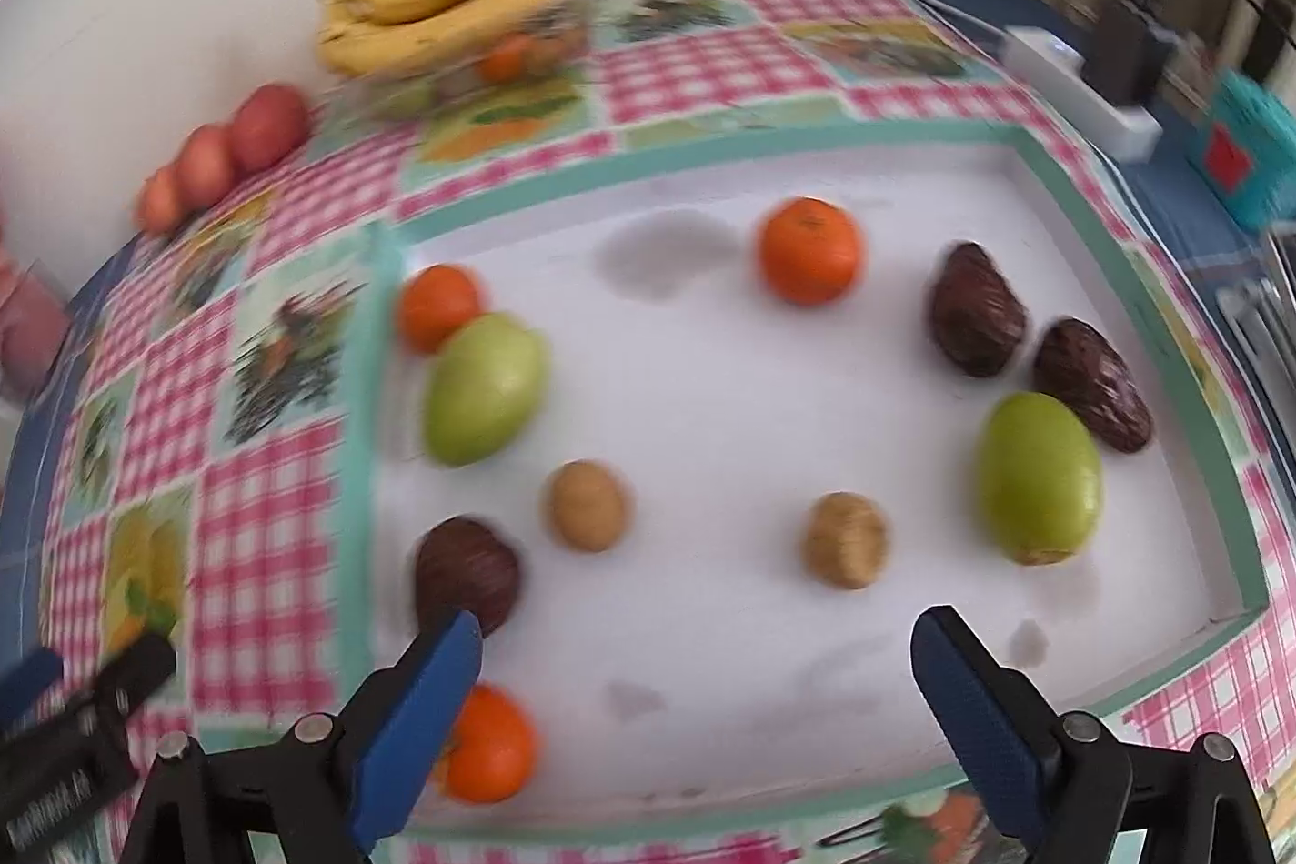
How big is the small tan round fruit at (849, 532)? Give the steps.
Real size ≈ 2.5 cm
Edges: (835, 586), (859, 495)
Apparent size = √((859 − 835)² + (586 − 495)²) = 94 px
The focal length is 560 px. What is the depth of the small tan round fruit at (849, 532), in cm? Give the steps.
Distance from the camera = focal length × real size ÷ apparent size = 560 × 2.5 ÷ 94 = 14.9 cm
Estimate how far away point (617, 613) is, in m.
0.159
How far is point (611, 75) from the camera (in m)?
0.274
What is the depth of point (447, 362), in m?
0.159
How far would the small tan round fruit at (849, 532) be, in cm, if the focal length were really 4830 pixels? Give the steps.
Distance from the camera = focal length × real size ÷ apparent size = 4830 × 2.5 ÷ 94 = 128.5 cm
